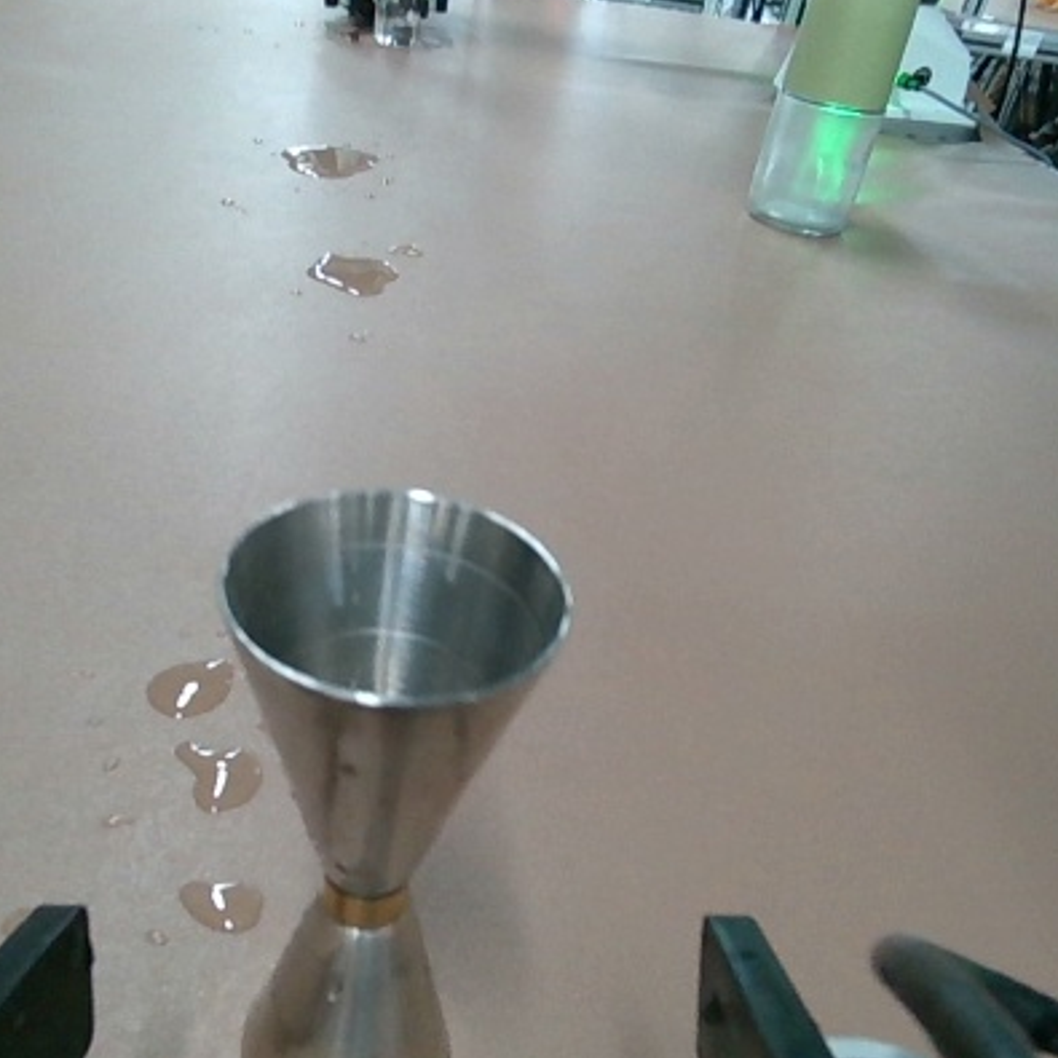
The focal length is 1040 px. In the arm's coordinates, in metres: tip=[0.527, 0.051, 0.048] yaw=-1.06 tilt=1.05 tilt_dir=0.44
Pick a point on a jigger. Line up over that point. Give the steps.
Jigger: pixel (376, 804)
Going straight down, the gripper lands at: (395, 966)
Error right in the picture ≈ -0.005 m
Error up in the picture ≈ 0.001 m
Picture right, in the arm's axes = (cos(yaw), sin(yaw)) = (cos(-1.06), sin(-1.06)) = (0.489, -0.872)
Picture up, in the arm's axes = (-sin(yaw), cos(yaw)) = (0.872, 0.489)
Move = error right * picture right + error up * picture up = -0.005 * (0.489, -0.872) + 0.001 * (0.872, 0.489) = (-0.002, 0.005) m
New position = tip + move = (0.527, 0.051) + (-0.002, 0.005) = (0.525, 0.056) m
Length of the move = sqrt((-0.002)^2 + 0.005^2) = 0.005 m
Lined up before the move (within 0.02 m)? 0.005 < 0.02, so yes
